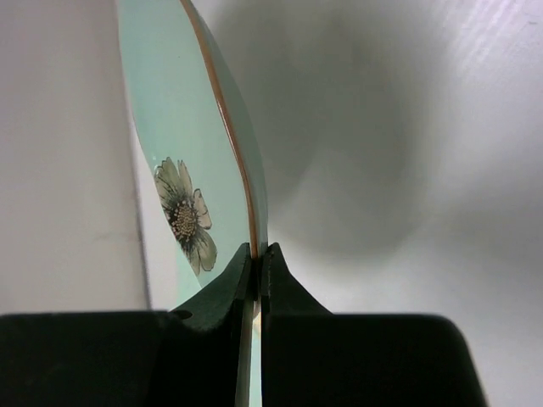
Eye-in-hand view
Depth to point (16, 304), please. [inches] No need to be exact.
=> Approximately 21 inches
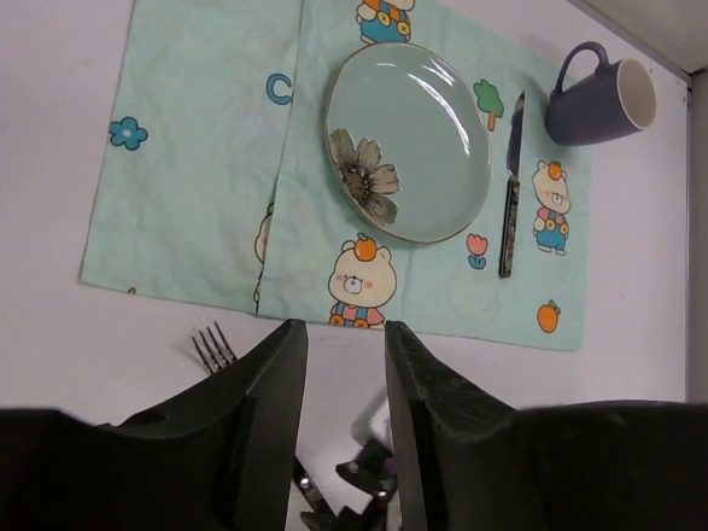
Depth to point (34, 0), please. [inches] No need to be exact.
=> Approximately 13 inches
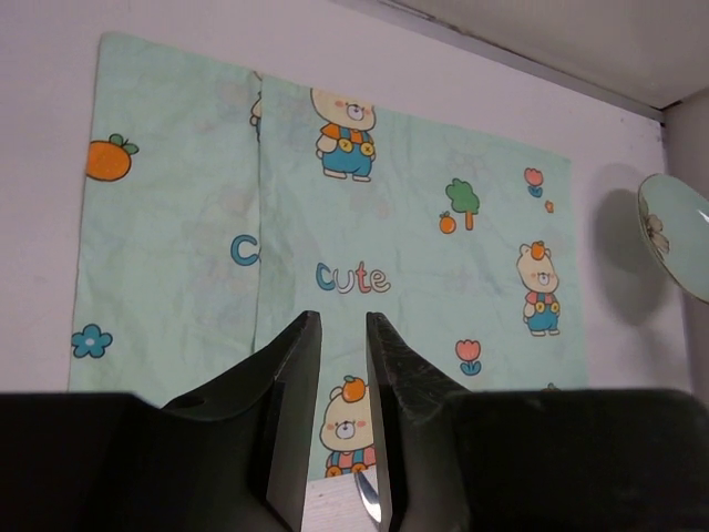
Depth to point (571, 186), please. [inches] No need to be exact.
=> Approximately 23 inches
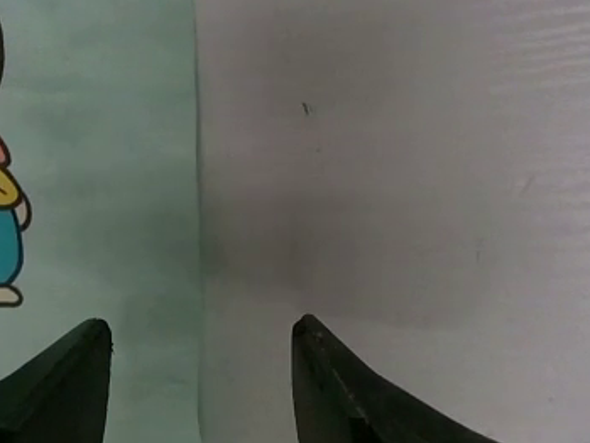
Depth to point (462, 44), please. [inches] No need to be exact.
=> Approximately 5 inches
